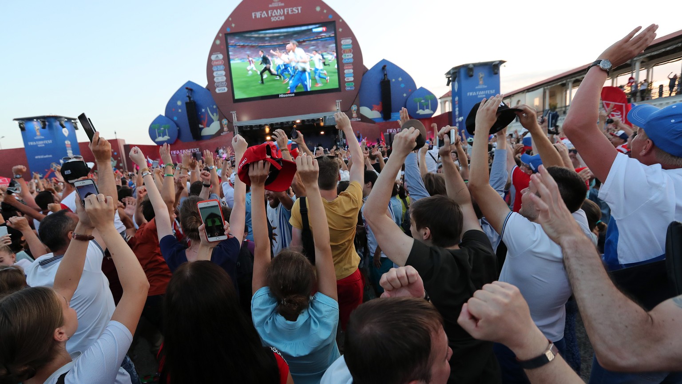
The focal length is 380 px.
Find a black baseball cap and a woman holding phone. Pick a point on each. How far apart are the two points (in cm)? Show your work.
Black baseball cap: at (498, 124), depth ≈ 160.6 cm
Woman holding phone: at (192, 218), depth ≈ 166.9 cm
Difference in the image plane ≈ 139.6 cm
Depth difference = 166.9 - 160.6 = 6.3 cm
Straight-line distance = sqrt(difference in the image plane^2 + depth difference^2) = sqrt(139.6^2 + 6.3^2) = 139.7 cm
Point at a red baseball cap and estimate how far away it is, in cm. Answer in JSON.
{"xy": [276, 168], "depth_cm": 156.9}
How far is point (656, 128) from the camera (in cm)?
123.2
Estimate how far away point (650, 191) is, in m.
1.201
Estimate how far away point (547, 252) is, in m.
1.277
